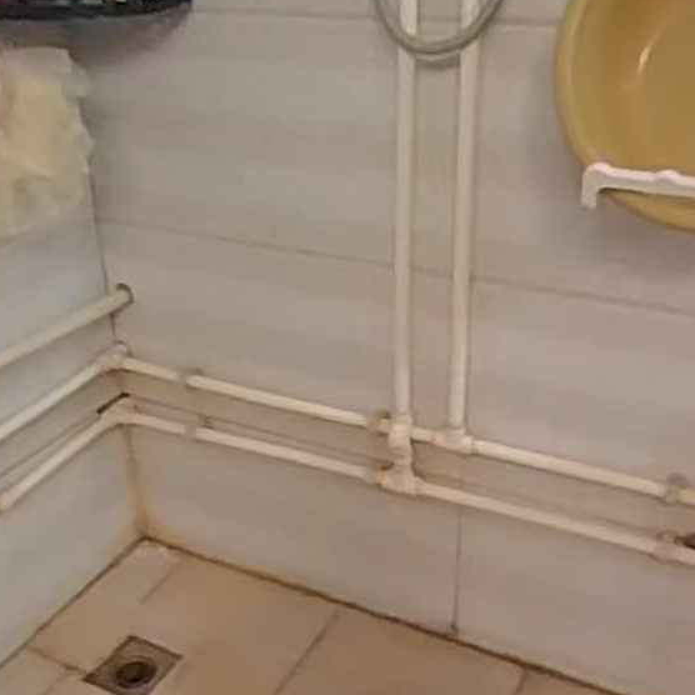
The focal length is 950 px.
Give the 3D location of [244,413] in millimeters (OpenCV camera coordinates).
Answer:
(-157, 100, 1430)

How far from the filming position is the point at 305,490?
1.46 metres

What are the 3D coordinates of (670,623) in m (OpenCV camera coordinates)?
(0.445, 0.380, 1.302)

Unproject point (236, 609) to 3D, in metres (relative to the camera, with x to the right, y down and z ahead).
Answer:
(-0.176, 0.416, 1.486)

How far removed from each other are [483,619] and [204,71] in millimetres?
861

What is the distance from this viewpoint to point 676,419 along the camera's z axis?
111.0 cm

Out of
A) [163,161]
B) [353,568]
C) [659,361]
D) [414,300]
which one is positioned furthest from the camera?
[353,568]

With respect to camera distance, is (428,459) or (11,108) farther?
(428,459)

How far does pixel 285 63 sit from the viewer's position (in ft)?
3.94

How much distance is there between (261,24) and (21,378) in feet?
1.93

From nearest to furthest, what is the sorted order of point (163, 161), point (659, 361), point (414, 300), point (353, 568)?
point (659, 361) → point (414, 300) → point (163, 161) → point (353, 568)

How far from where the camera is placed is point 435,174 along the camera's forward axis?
1124 mm

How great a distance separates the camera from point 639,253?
41.54 inches

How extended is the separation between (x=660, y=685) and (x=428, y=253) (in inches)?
27.09

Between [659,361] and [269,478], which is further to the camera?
[269,478]

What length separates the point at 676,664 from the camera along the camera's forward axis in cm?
130.1

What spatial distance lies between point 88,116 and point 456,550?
0.80m

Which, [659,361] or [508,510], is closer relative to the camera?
[659,361]

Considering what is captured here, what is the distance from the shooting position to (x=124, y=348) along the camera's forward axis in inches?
58.52

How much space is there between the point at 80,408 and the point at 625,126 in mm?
908

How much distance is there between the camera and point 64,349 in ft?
4.58

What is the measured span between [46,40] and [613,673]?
113.8cm

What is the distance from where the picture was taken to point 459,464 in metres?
1.29
